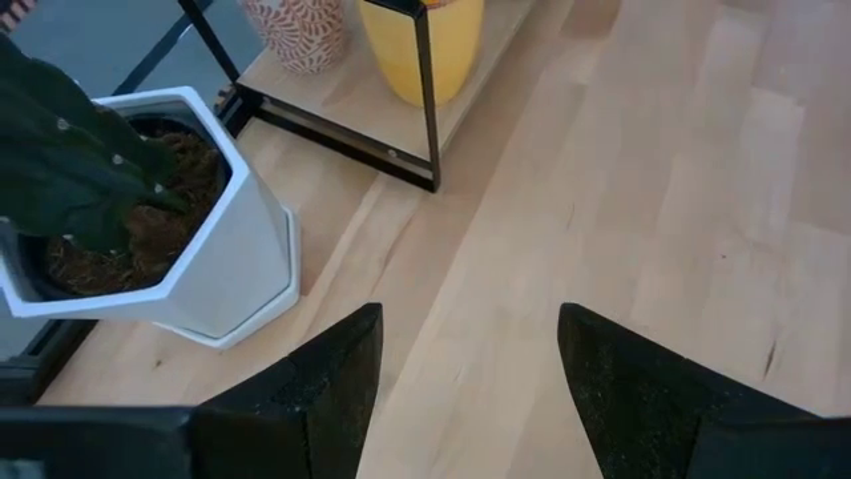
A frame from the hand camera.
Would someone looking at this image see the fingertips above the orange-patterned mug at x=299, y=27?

no

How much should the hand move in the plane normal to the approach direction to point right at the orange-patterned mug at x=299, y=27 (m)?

left 0.11 m; up 0.10 m

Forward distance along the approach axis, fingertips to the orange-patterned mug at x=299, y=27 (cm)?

27 cm

